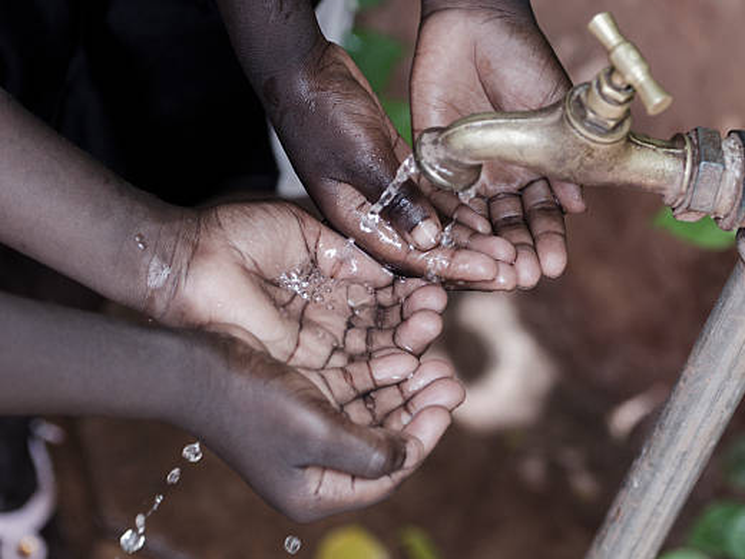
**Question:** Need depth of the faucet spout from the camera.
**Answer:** Approximately 0.500 m.

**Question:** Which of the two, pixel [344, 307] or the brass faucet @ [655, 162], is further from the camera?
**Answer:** Pixel [344, 307].

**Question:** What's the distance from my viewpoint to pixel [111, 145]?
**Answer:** Approximately 0.670 m.

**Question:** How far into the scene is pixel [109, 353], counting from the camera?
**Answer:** Approximately 0.511 m.

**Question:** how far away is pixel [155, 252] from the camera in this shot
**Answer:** Approximately 0.556 m.

